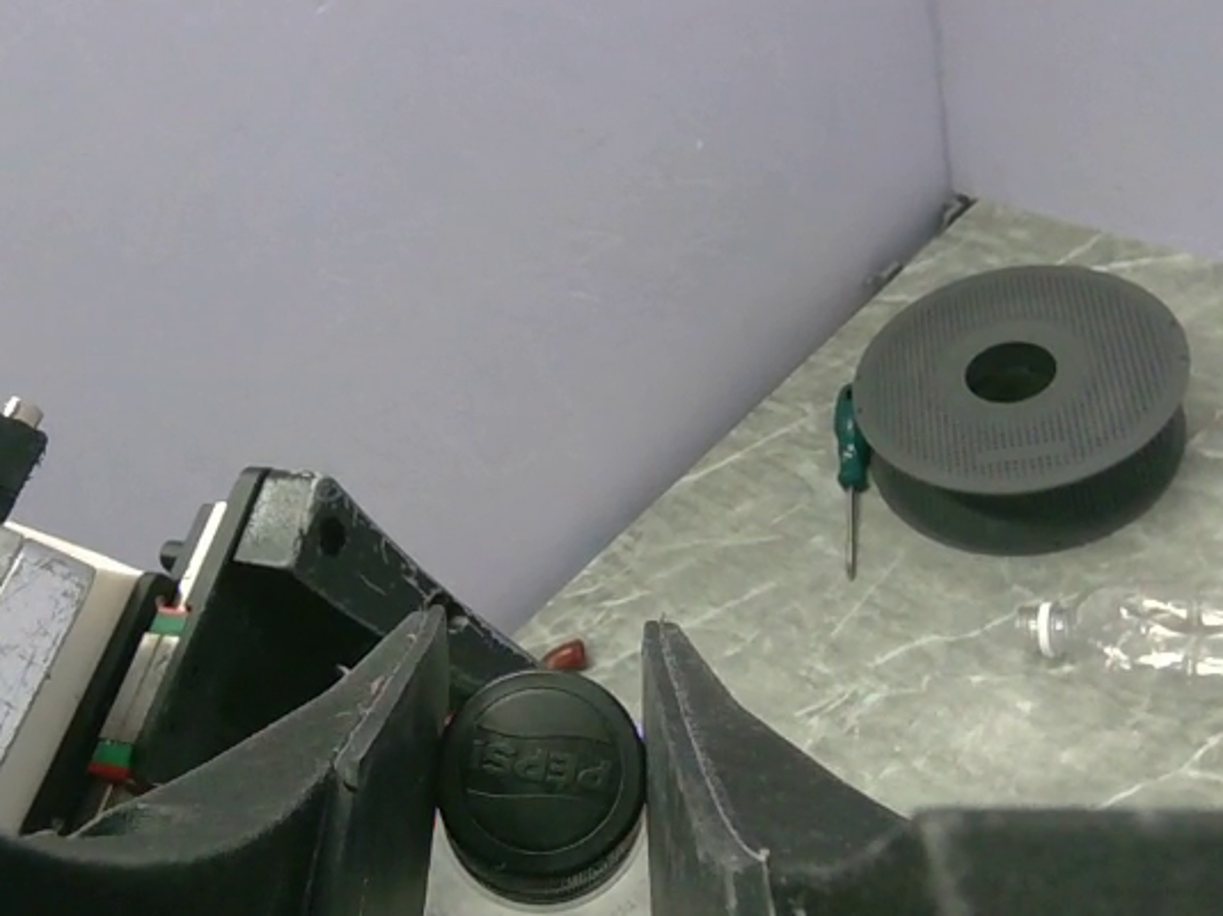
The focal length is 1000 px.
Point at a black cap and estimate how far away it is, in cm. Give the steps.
Location: (541, 768)
Endpoints: (542, 669), (542, 903)
Apparent span = 903 - 669 = 234 px
True span ≈ 3.2 cm
Distance from the camera = focal length × true span / apparent span = 1000 × 3.2 / 234 = 13.7 cm
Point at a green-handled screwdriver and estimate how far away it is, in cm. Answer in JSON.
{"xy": [850, 440], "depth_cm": 70.9}
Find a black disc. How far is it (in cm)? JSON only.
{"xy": [1020, 395], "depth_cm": 64.4}
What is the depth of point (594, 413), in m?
0.734
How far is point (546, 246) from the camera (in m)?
0.653
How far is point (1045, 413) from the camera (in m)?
0.601
